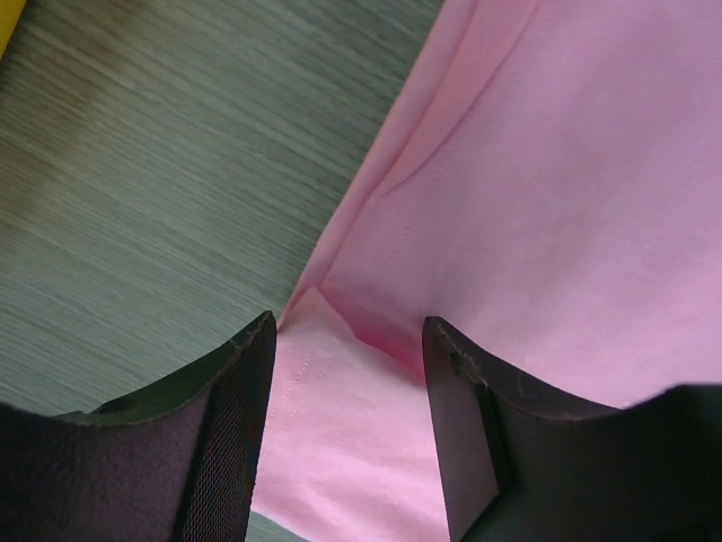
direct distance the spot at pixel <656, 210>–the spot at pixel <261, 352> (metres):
0.123
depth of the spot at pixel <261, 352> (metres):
0.127
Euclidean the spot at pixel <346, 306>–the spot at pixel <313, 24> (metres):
0.087
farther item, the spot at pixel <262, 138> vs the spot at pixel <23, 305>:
spot at pixel <23, 305>
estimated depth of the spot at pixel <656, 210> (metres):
0.130
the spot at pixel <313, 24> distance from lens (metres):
0.119
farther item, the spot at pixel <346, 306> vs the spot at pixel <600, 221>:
spot at pixel <346, 306>
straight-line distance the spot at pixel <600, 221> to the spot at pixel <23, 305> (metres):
0.210
